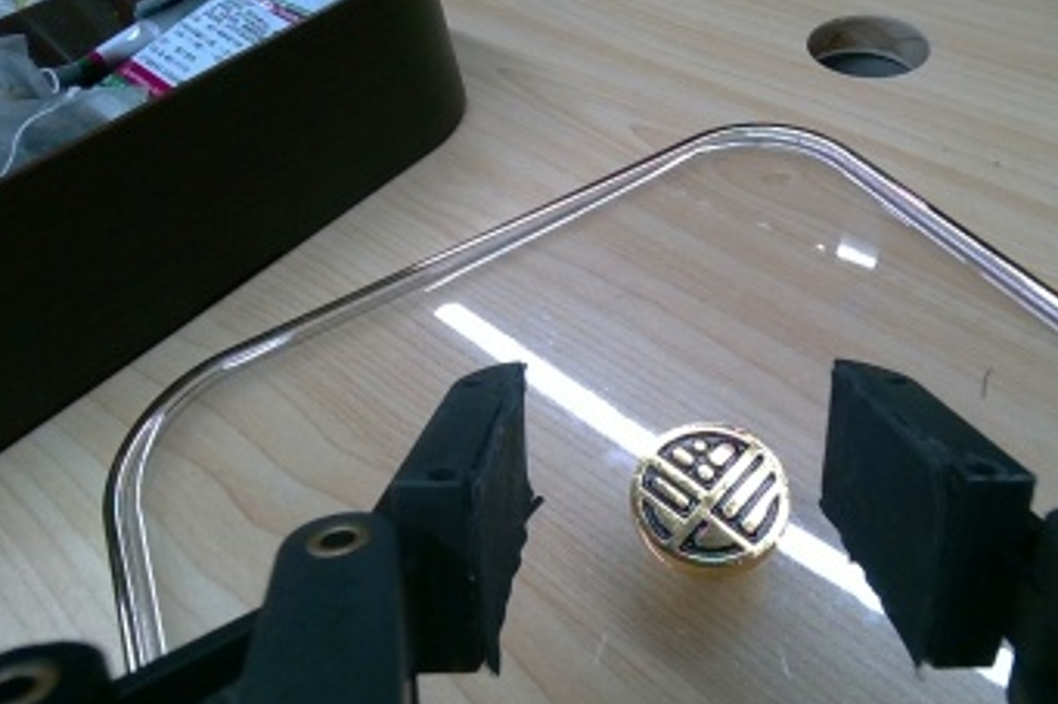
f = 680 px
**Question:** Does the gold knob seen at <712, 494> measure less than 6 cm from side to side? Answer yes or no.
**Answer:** yes

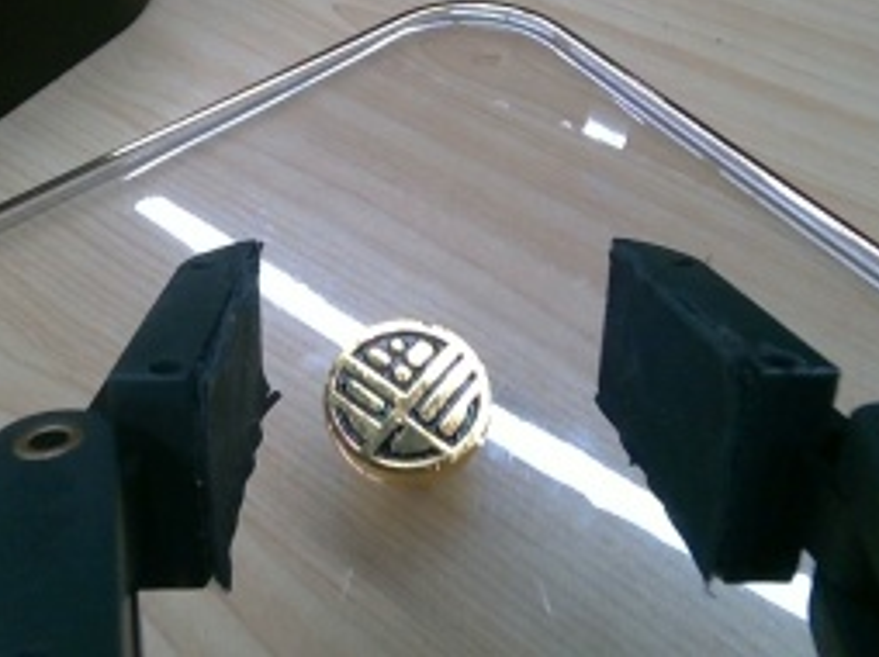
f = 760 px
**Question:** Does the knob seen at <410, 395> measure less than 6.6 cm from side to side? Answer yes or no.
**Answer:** yes

